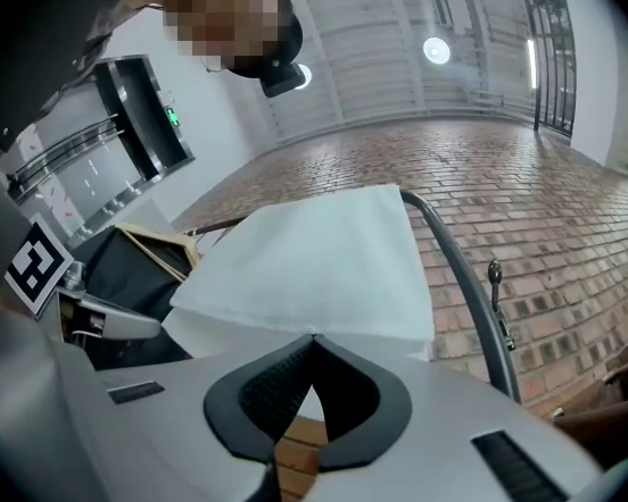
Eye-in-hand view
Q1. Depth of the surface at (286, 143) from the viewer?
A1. roughly 12.2 feet

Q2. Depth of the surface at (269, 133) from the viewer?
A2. roughly 11.8 feet

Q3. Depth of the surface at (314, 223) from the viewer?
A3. roughly 1.0 feet

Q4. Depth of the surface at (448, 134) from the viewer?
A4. roughly 4.3 feet

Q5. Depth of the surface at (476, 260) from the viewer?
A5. roughly 1.2 feet

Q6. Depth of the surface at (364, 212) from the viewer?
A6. roughly 0.9 feet

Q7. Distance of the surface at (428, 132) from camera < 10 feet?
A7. yes

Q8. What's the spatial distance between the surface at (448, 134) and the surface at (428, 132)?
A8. roughly 0.9 feet

